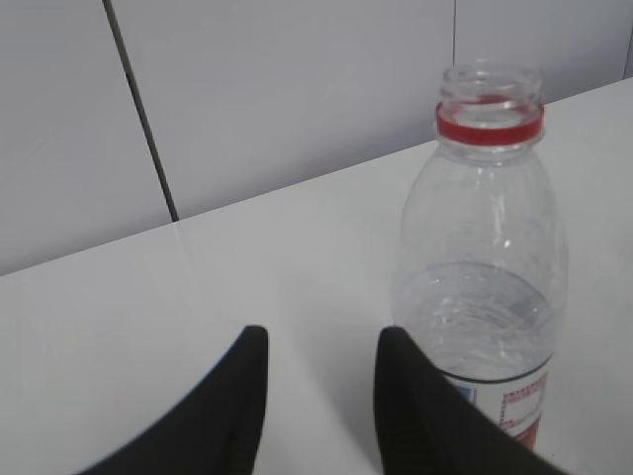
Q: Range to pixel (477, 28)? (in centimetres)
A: 60.7 cm
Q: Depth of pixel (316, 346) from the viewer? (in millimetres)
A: 347 mm
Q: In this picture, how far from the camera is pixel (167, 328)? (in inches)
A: 14.9 in
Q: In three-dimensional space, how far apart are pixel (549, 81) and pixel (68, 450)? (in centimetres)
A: 73.1 cm
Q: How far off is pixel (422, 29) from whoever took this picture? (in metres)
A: 0.569 m
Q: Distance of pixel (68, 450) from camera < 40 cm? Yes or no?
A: Yes
